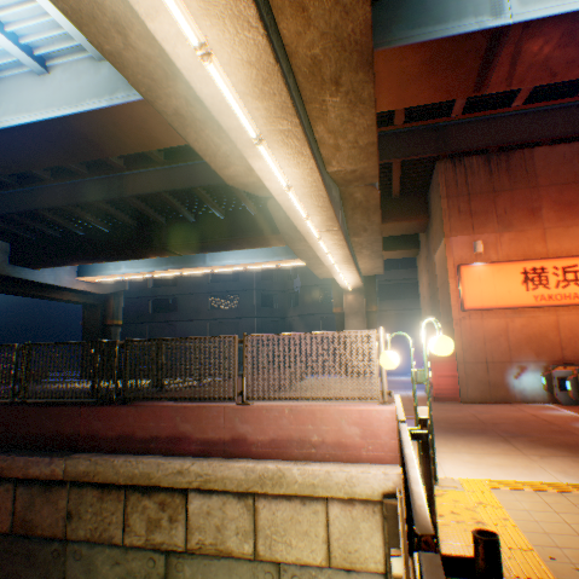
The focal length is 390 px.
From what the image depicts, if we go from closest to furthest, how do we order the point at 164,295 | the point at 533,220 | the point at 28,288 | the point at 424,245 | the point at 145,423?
1. the point at 145,423
2. the point at 533,220
3. the point at 424,245
4. the point at 28,288
5. the point at 164,295

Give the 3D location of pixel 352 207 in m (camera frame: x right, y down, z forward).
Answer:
(2.50, -3.29, 15.36)

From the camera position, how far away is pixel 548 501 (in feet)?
15.5

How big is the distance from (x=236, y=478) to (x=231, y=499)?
452mm

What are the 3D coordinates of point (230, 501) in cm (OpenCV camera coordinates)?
(-98, 350, 647)

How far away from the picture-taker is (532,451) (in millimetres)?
6915

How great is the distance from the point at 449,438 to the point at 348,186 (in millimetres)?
9172

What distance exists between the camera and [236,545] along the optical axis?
635 cm

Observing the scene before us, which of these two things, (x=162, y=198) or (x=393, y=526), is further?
(x=162, y=198)

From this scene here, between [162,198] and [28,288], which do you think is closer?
[162,198]

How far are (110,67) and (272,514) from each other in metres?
10.2

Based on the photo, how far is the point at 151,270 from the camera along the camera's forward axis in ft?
89.3

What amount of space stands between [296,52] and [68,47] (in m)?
6.27

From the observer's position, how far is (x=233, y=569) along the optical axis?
20.8 feet

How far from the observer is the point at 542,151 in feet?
45.1

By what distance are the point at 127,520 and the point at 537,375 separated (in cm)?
1256

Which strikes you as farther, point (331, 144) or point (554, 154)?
point (554, 154)

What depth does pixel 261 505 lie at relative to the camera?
20.8 feet

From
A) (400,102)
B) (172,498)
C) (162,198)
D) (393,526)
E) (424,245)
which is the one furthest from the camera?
(424,245)

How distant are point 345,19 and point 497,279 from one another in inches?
413

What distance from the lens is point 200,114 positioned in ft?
26.4

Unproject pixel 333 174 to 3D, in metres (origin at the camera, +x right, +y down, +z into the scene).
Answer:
(1.29, -3.42, 11.41)

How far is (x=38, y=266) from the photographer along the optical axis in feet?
81.1
